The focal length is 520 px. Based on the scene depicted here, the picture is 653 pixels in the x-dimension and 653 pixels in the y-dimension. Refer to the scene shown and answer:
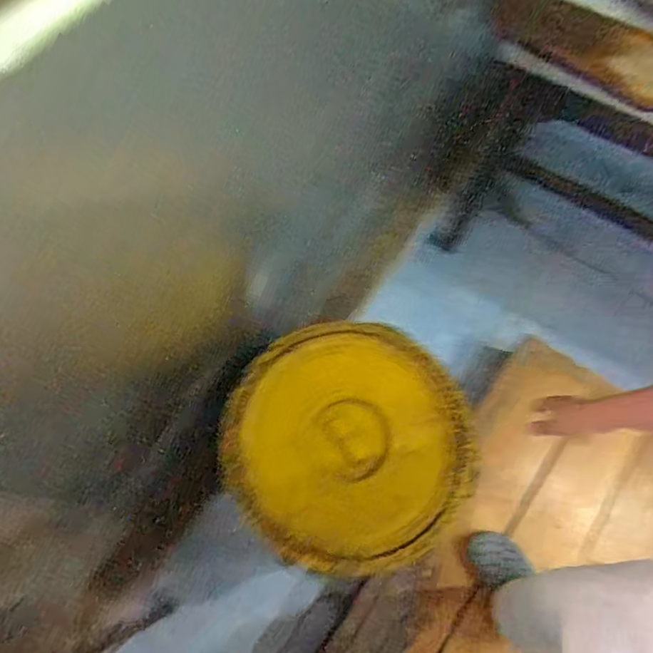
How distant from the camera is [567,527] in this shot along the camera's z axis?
1.308 m

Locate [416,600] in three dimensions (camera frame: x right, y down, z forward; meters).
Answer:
(0.202, 0.615, 1.175)

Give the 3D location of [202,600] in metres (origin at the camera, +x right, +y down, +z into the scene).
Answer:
(-0.311, 0.685, 1.310)

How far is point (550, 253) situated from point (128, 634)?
1.495 metres

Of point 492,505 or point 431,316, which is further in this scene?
point 431,316

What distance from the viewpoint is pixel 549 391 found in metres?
1.324

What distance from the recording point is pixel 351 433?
960 mm

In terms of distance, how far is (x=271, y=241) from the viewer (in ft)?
4.547

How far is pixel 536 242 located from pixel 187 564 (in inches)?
50.76

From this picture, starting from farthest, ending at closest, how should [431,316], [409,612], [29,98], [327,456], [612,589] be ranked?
[431,316] → [409,612] → [327,456] → [29,98] → [612,589]

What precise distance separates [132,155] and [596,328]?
151.2 cm

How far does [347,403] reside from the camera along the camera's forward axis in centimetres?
98.1

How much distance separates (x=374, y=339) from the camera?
1.016 meters

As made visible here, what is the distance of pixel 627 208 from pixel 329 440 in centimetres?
109.7

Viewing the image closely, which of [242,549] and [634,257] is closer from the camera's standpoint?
[242,549]

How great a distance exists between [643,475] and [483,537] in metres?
0.429

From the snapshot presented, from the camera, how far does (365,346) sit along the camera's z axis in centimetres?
101.1

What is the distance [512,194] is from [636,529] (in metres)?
0.888

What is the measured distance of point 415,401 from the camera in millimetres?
985

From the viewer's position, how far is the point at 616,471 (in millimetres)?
1277

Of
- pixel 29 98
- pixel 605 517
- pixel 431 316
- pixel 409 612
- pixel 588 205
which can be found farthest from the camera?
pixel 431 316

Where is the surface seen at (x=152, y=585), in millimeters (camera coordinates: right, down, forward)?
(-426, 636, 1287)

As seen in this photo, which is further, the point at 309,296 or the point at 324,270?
the point at 309,296
